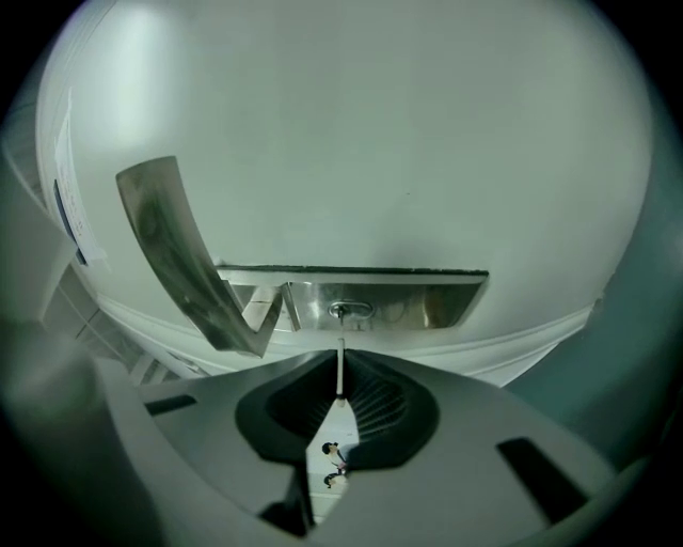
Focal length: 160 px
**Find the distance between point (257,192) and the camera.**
~8.1 centimeters

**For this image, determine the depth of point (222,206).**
~8.5 centimeters

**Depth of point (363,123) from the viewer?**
~6.1 centimeters

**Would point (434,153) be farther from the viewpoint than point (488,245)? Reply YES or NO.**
NO

